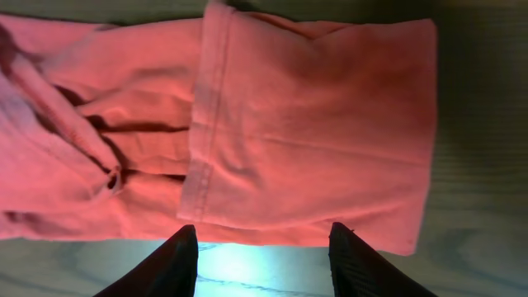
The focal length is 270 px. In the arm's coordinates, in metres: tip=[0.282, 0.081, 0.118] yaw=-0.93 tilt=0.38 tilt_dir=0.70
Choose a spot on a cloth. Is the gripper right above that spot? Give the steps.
Cloth: pixel (233, 122)
Spot straight below the gripper: (265, 182)
Offset right in the picture ≈ -0.026 m
Offset up in the picture ≈ 0.048 m
Picture right, in the arm's axes = (cos(yaw), sin(yaw)) = (cos(-0.93), sin(-0.93)) = (0.598, -0.802)
Picture up, in the arm's axes = (-sin(yaw), cos(yaw)) = (0.802, 0.598)
Move = offset right × picture right + offset up × picture up = -0.026 × (0.598, -0.802) + 0.048 × (0.802, 0.598) = (0.023, 0.050) m
Goal = tip + move = (0.282, 0.081) + (0.023, 0.050) = (0.305, 0.131) m
Distance to move = √(0.023² + 0.050²) = 0.055 m
Lined up (within 0.02 m)? 0.055 ≥ 0.02, so no
